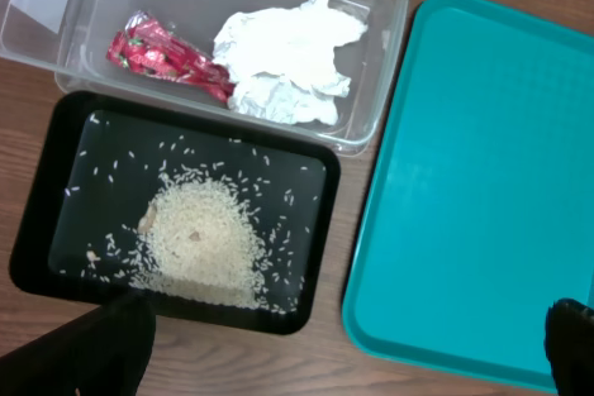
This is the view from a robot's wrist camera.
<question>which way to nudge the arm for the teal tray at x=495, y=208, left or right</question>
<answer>right</answer>
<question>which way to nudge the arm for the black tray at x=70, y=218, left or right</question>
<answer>left</answer>
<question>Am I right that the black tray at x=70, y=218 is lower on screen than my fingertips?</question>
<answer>no</answer>
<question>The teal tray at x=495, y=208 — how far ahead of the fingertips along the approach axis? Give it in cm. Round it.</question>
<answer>approximately 34 cm</answer>
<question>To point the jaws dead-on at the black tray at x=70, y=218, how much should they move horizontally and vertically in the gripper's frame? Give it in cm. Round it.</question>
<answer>left 28 cm; down 15 cm</answer>
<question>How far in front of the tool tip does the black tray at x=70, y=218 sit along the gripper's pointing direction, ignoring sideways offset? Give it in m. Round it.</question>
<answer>approximately 0.27 m</answer>
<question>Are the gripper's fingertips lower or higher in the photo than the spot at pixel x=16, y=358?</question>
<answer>higher</answer>
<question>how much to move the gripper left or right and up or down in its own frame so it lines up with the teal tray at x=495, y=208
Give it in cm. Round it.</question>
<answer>right 17 cm; down 18 cm</answer>
